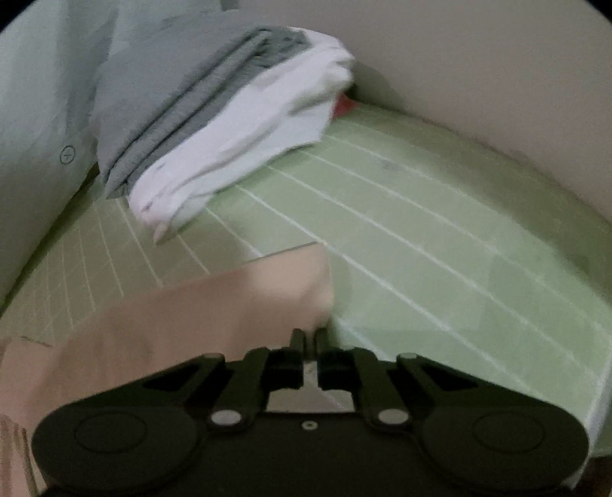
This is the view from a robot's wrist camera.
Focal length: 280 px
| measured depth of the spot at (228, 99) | 202 mm |
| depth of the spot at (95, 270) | 246 mm |
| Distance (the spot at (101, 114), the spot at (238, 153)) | 165 mm |
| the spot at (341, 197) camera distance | 233 mm |
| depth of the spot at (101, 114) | 202 mm |
